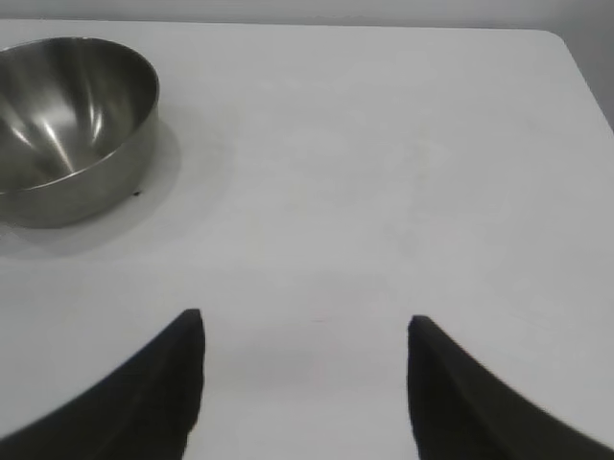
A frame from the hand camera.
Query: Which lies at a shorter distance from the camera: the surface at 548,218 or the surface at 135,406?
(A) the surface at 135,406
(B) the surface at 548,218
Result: A
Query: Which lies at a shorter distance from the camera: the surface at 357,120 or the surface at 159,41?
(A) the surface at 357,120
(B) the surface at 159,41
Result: A
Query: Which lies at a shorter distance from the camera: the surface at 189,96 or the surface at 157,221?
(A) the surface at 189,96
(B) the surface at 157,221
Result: B
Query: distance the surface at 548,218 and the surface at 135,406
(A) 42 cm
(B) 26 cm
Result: A
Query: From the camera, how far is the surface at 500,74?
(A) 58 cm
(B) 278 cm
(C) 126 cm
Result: A
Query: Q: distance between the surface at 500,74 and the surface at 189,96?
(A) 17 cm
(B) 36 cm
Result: B
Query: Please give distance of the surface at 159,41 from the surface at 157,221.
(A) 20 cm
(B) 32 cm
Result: B
